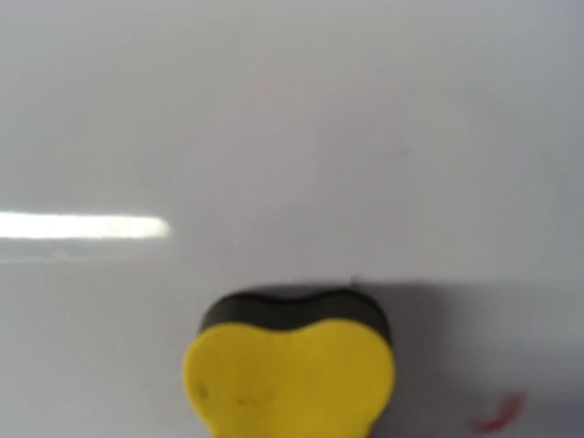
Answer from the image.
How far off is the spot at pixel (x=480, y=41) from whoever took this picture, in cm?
9.2 cm
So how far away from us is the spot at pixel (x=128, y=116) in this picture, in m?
0.098 m
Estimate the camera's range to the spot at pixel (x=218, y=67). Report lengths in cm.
9.6 cm
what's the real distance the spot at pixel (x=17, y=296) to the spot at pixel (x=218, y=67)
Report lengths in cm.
7.5 cm
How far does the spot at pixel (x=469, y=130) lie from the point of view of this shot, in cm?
9.4 cm
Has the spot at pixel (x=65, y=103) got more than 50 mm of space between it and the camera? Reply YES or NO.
YES
